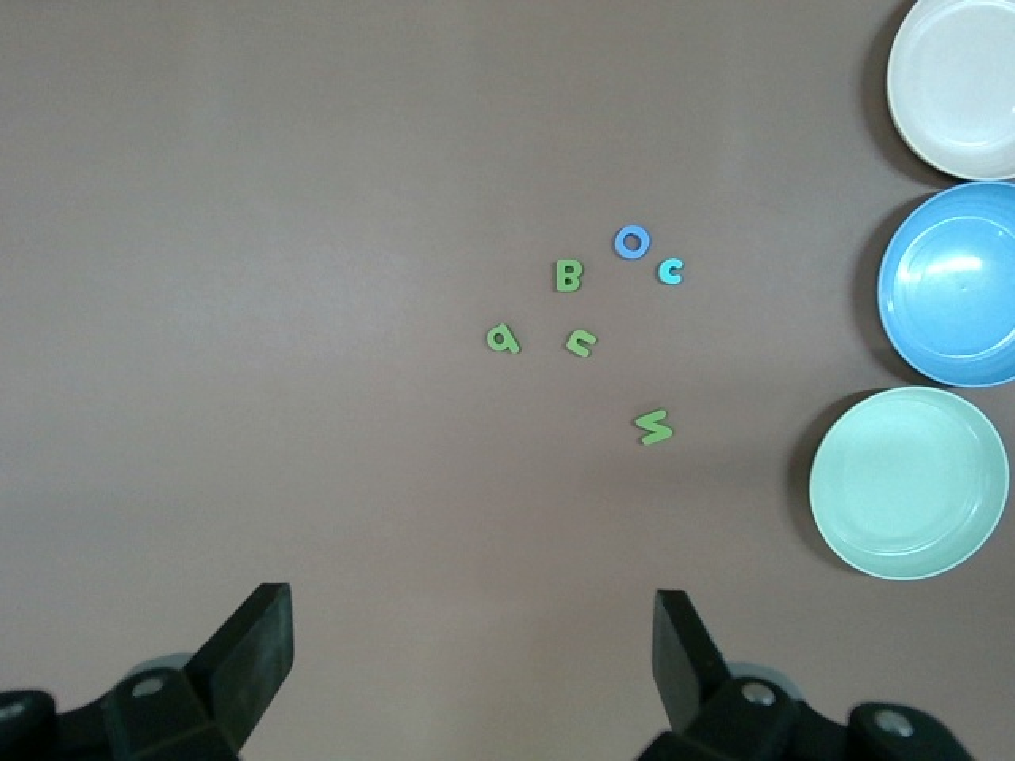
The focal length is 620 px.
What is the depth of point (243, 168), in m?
0.612
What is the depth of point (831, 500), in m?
0.627
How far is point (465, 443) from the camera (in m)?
0.636
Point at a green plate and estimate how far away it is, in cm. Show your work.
Location: (911, 466)
Edges: (909, 387), (909, 579)
Size in pixels = 579 − 387 = 192 px
Physical size ≈ 19.8 cm
Distance = focal length × physical size ÷ size in pixels = 620 × 19.8 ÷ 192 = 63.9 cm
